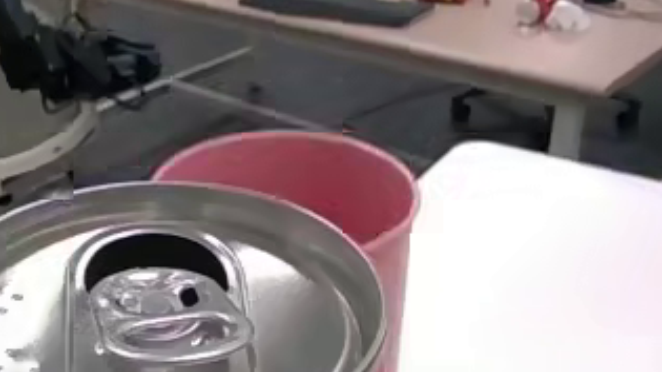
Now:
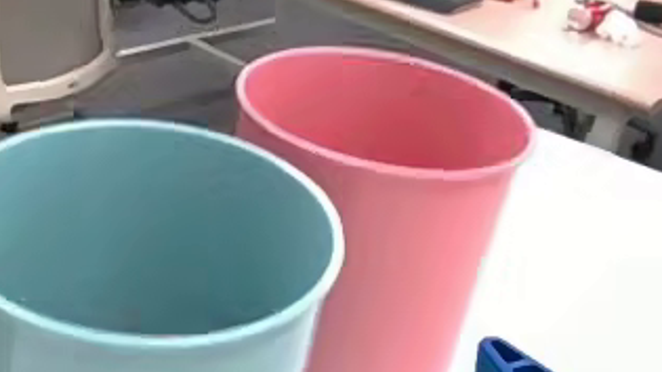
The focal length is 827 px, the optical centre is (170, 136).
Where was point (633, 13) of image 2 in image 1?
out of view
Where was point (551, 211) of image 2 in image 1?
[498, 227]
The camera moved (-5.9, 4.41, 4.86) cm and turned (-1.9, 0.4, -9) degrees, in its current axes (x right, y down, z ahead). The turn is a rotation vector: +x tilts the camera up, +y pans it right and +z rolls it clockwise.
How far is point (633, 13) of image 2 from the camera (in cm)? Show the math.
Same point in image 1: out of view, so can't triangulate
Estimated depth ≈ 180.5 cm
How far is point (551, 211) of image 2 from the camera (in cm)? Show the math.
Same point in image 1: (498, 227)
Lens distortion: small
Corrected for the turn = (498, 227) rotated by (1.9, -0.4, 9) degrees = (474, 249)
Disparity in x = 474 - 551 = -77 px
Pixels from centre = 474 - 170 = 304 px
Depth = (focal length * move right - pixels from centre * move ahead) / disparity = (827 * (-5.9) - 304 * 4.86) / (-77) = (-4879.3 - 1477.44) / (-77) = -6356.74 / (-77) = 82.6 cm
